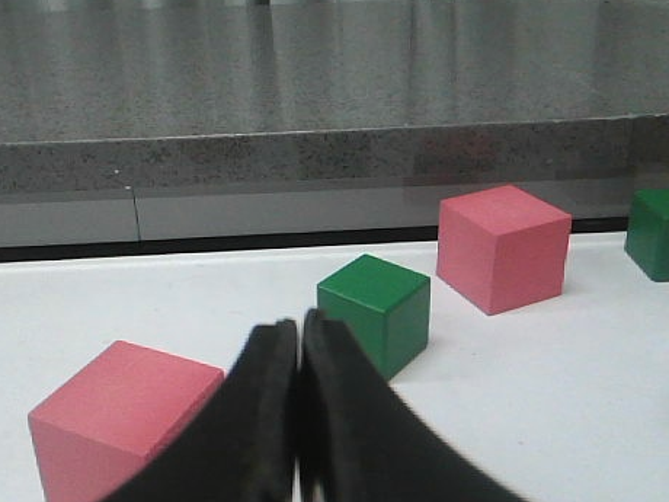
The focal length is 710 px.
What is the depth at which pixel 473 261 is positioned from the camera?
47.2 centimetres

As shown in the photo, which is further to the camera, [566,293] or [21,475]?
[566,293]

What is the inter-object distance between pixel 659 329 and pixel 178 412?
12.19 inches

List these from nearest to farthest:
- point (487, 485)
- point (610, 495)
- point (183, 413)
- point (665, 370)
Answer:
1. point (487, 485)
2. point (183, 413)
3. point (610, 495)
4. point (665, 370)

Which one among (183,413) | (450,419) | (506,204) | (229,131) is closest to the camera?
(183,413)

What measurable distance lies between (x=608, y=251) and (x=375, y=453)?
51.1 centimetres

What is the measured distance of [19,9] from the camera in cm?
108.3

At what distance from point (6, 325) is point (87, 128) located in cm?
15.7

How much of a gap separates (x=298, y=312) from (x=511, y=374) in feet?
0.465

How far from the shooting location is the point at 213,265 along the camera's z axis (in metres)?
0.539

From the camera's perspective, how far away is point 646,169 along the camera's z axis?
551mm

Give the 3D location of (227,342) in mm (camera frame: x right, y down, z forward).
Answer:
(-67, 58, 451)

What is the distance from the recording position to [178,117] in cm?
55.3

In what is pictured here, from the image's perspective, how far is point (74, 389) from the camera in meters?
0.320

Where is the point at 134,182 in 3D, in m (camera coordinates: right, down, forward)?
(-0.149, -0.051, 0.523)

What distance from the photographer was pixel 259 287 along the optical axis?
510 millimetres

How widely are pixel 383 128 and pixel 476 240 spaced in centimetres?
11.3

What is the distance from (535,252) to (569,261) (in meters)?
0.084

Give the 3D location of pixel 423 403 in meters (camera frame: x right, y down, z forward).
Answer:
(0.048, 0.083, 0.400)

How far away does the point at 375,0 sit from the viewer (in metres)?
1.090

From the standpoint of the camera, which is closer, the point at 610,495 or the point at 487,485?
the point at 487,485

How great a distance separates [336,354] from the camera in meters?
0.108

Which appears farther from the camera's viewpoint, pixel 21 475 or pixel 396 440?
pixel 21 475
